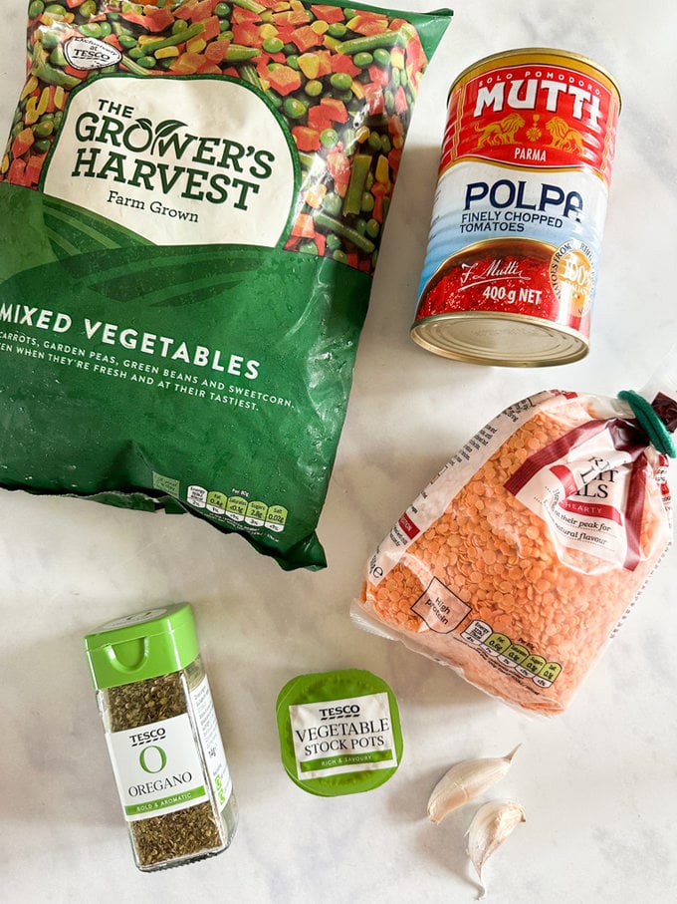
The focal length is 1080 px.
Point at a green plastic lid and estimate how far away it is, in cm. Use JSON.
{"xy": [338, 732], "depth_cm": 46.4}
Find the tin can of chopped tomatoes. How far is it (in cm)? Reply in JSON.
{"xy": [519, 209], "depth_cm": 39.6}
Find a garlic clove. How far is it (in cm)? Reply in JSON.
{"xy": [491, 831], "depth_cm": 46.5}
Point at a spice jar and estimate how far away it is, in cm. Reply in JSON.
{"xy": [162, 737], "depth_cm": 43.5}
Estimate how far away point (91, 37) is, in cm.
42.0
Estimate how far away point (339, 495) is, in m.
0.472
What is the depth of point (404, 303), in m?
0.471
